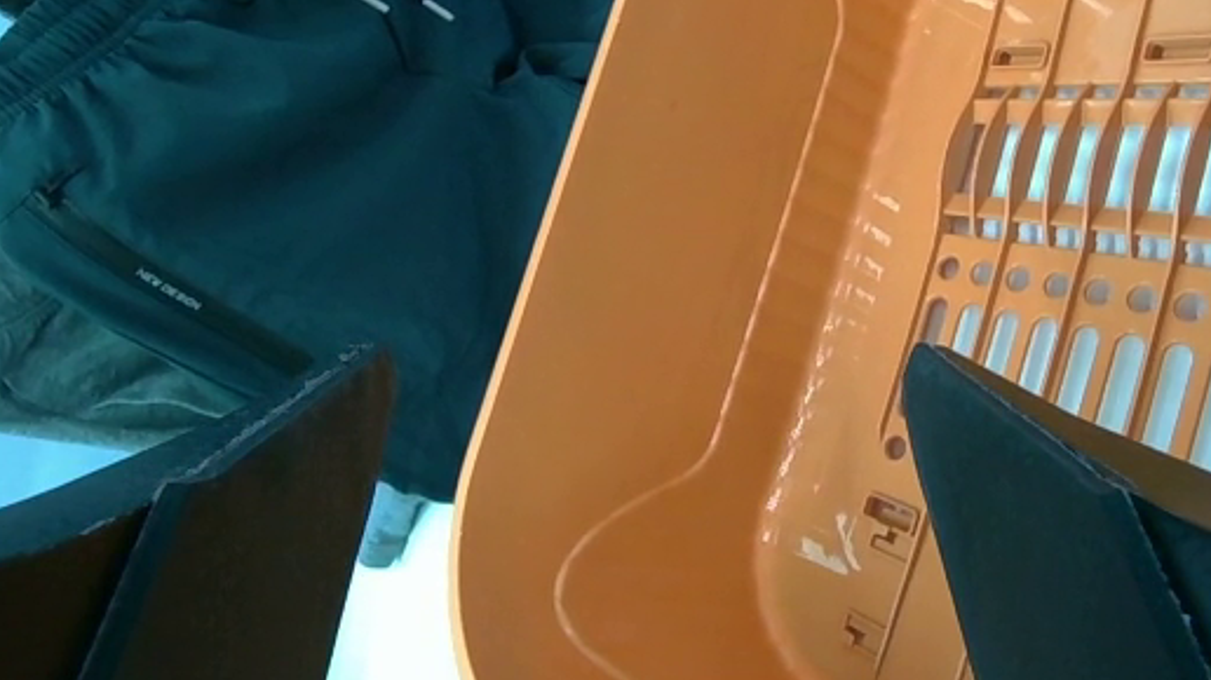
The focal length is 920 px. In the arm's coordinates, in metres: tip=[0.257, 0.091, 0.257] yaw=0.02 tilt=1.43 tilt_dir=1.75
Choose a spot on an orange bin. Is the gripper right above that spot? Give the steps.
Orange bin: at (998, 59)
Where the gripper would land: (1198, 532)
Gap right in the picture ≈ -0.024 m
Gap up in the picture ≈ 0.198 m
Picture right, in the arm's axes = (cos(yaw), sin(yaw)) = (cos(0.02), sin(0.02)) = (1.000, 0.020)
Picture up, in the arm's axes = (-sin(yaw), cos(yaw)) = (-0.020, 1.000)
Move = gap right · picture right + gap up · picture up = -0.024 · (1.000, 0.020) + 0.198 · (-0.020, 1.000) = (-0.028, 0.198) m
Goal = tip + move = (0.257, 0.091) + (-0.028, 0.198) = (0.229, 0.289) m
Length of the move = √((-0.028)² + 0.198²) = 0.200 m
Lined up (within 0.02 m)? 0.200 ≥ 0.02, so no
